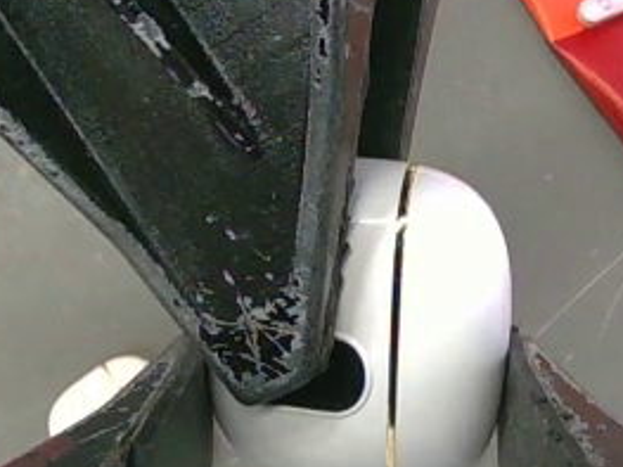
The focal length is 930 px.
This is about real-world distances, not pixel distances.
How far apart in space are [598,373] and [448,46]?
0.505 feet

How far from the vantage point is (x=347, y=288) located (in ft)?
0.41

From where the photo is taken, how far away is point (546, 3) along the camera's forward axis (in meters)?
0.41

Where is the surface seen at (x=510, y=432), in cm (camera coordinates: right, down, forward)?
(2.8, 2.8, 13.0)

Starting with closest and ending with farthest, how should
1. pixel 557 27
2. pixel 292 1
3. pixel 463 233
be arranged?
pixel 292 1, pixel 463 233, pixel 557 27

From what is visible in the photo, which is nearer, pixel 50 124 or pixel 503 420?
pixel 50 124

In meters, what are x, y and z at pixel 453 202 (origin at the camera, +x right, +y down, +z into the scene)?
(0.020, -0.004, 0.129)

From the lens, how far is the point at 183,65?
108 millimetres

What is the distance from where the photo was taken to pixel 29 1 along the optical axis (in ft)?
0.36

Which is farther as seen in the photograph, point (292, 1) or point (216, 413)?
point (216, 413)

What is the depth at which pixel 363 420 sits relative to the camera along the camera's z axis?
5.14 inches

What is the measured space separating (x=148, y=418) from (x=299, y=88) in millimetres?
41

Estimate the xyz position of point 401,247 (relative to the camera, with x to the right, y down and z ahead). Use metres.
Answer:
(0.012, 0.002, 0.125)

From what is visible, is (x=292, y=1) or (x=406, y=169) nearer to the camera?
(x=292, y=1)

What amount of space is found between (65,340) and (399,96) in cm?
25.0

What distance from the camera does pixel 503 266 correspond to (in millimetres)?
129

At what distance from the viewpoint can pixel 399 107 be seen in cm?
13.8

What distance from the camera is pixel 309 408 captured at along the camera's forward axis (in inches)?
5.20

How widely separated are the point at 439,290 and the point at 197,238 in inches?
1.29

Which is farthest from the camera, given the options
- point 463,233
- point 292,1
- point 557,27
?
point 557,27

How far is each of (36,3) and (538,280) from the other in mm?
295

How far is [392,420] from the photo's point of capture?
0.13m
